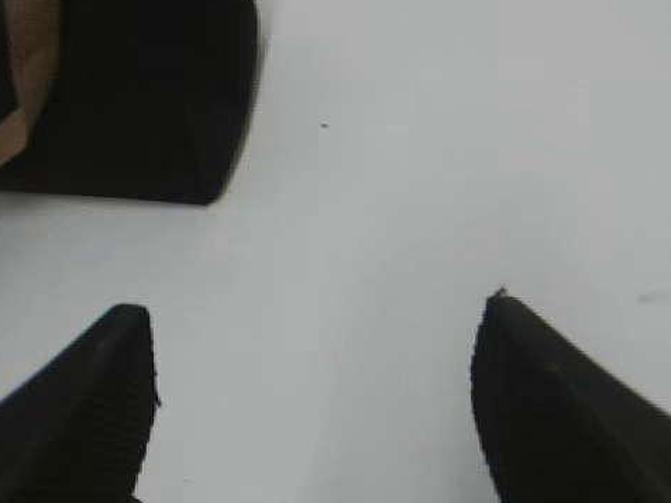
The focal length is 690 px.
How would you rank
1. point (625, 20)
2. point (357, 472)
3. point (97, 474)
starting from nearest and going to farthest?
point (97, 474), point (357, 472), point (625, 20)

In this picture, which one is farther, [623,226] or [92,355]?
[623,226]

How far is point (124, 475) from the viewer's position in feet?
0.349

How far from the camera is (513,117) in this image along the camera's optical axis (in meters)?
0.469

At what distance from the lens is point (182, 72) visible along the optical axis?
1.273ft

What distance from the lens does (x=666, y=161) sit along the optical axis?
440mm

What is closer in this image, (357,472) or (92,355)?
(92,355)

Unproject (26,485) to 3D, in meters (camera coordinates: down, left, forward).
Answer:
(0.024, 0.032, 0.072)

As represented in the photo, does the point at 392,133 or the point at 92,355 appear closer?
the point at 92,355

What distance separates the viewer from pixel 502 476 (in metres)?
0.111

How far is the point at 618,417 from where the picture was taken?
8.3 cm

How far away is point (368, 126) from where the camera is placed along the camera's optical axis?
0.475 m

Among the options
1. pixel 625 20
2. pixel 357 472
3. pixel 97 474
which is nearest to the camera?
pixel 97 474

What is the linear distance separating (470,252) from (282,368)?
0.129 m

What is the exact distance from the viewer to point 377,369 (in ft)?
1.233

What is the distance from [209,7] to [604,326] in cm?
28.9

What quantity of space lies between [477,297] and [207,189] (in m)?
0.182

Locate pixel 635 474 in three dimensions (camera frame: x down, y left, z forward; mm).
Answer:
(22, -30, 72)

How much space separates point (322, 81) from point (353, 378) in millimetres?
234

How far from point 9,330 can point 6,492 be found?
1.243 ft

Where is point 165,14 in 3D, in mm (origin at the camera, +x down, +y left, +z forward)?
(-127, 91, 364)

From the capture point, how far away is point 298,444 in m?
0.358

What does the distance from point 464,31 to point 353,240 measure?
20.6cm
